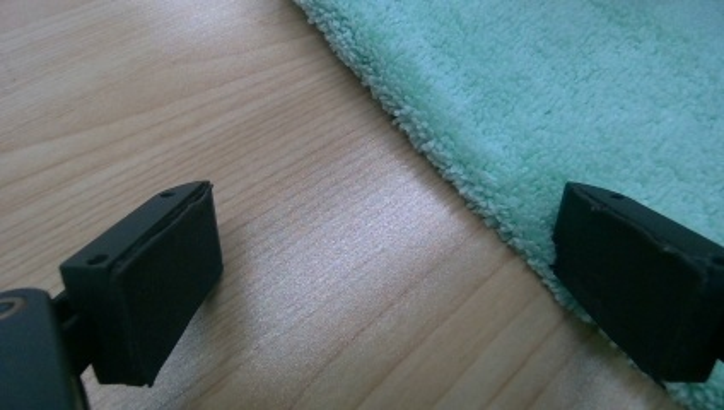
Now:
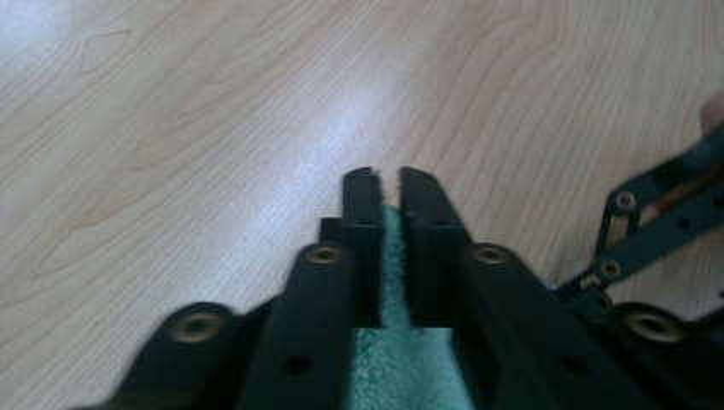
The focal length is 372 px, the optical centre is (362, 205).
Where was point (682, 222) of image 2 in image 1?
moved
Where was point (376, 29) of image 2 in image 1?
out of view
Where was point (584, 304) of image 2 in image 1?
moved
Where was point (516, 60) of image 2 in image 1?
out of view
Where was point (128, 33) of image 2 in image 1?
out of view
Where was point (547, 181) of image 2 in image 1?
out of view
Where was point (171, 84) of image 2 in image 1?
out of view
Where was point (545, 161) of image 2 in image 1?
out of view
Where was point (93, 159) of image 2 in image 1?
out of view
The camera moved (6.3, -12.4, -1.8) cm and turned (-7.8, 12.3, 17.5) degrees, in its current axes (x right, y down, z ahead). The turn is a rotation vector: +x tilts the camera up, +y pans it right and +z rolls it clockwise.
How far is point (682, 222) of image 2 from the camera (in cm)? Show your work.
Match in image 1: it moved, so can't triangulate
Depth by eye: about 11.5 cm
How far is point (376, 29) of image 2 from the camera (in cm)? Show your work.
Match in image 1: out of view, so can't triangulate
Depth by eye: about 19.8 cm
